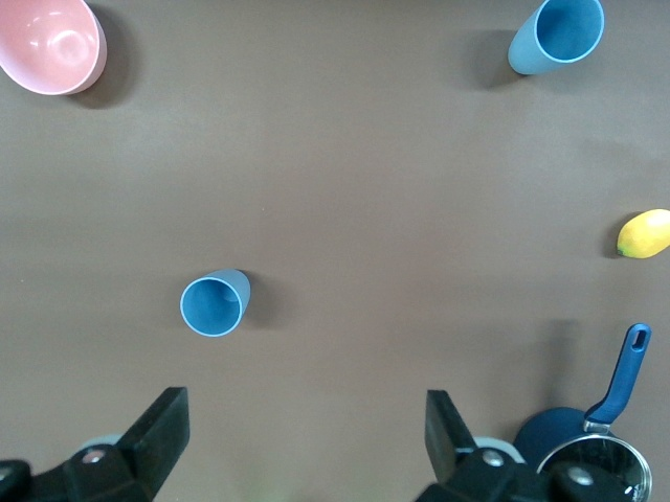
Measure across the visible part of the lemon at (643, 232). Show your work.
True size ≈ 6.4 cm
Opposite edges: (643, 212), (643, 257)
Apparent size = 257 - 212 = 45 px
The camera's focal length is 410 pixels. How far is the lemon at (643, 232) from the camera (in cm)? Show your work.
Depth = focal length * true size / apparent size = 410 * 6.4 / 45 = 58.3 cm
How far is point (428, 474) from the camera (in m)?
0.677
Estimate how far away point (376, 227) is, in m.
0.600
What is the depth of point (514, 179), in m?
0.588
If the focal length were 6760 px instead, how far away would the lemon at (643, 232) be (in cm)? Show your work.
Depth = focal length * true size / apparent size = 6760 * 6.4 / 45 = 961.4 cm
